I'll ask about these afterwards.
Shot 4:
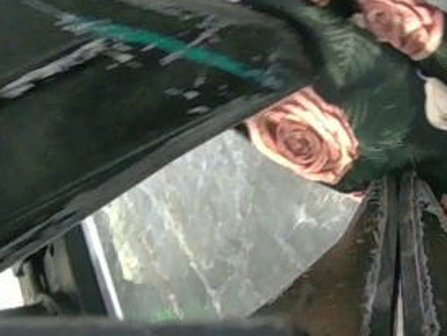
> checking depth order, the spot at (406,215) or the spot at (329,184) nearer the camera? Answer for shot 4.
spot at (406,215)
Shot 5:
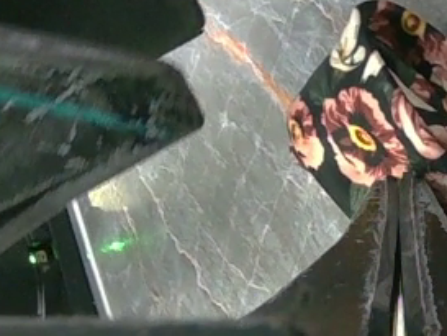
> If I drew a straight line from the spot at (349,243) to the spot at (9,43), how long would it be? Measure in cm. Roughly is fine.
6
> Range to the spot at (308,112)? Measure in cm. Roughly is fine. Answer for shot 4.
14
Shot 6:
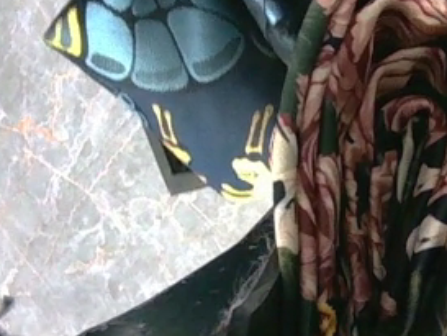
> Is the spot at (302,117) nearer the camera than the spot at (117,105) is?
yes
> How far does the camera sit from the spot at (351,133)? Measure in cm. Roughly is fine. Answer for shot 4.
13
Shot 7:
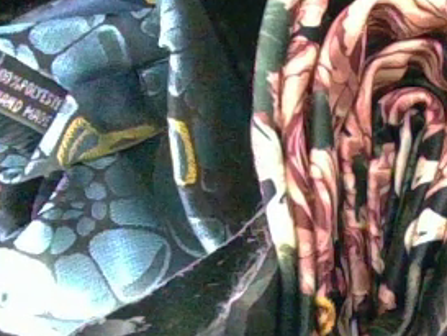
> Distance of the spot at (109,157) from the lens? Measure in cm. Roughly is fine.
18
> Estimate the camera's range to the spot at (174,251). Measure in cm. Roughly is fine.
18
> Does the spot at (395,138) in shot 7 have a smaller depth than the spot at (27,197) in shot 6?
yes
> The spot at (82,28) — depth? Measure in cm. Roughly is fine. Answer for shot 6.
18
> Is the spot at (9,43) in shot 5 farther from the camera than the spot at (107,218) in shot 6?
no
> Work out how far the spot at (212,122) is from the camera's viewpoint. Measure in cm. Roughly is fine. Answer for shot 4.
13
